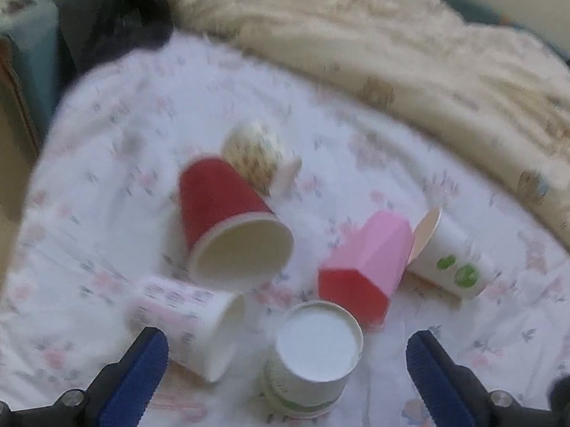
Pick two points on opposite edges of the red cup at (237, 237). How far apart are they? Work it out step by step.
Physical size ≈ 11.9 cm
Edge pixels: (228, 163), (244, 291)
Apparent size = √((244 - 228)² + (291 - 163)²) = 129 px
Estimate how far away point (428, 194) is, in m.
0.38
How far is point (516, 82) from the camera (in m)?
0.51
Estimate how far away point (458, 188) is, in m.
0.37
